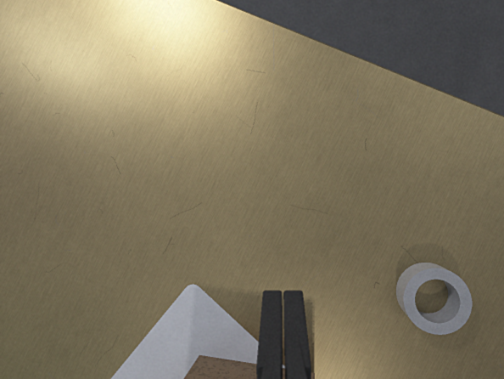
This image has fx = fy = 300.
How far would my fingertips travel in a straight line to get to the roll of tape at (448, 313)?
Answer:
0.165 meters away.
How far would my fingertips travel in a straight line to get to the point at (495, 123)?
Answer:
0.229 meters away.
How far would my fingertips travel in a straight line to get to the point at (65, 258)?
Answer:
0.242 meters away.
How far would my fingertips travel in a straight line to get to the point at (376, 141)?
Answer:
0.166 meters away.
